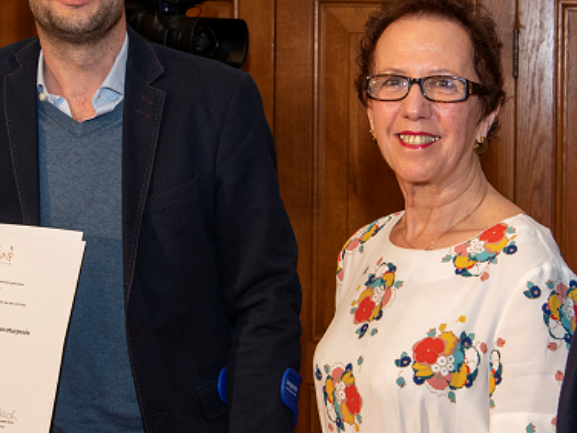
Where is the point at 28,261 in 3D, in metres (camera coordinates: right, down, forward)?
(-0.41, 0.07, 1.75)

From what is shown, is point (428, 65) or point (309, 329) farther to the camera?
point (309, 329)

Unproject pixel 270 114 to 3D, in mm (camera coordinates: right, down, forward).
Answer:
(-60, -342, 3755)

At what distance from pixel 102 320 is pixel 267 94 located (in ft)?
6.59

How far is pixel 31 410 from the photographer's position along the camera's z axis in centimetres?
171

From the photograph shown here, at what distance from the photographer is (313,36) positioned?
12.2 feet

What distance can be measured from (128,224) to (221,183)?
0.60 ft

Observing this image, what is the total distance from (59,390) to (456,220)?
0.72 m

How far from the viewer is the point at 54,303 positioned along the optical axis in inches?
68.3

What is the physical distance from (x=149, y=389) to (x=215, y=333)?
16cm

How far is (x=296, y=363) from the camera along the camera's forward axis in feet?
6.07

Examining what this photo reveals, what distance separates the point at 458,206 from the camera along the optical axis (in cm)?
182

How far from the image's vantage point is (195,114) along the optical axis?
1904 mm

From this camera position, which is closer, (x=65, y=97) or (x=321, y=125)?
(x=65, y=97)

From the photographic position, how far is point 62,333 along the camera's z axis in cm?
172

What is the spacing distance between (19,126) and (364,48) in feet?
2.00

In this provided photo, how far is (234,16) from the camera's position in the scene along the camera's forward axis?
3.76 meters

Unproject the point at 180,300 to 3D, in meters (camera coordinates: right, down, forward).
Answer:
(-0.18, 0.14, 1.84)

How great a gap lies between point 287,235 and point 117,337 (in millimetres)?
339

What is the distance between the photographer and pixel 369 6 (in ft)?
12.1

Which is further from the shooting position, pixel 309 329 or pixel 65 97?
pixel 309 329
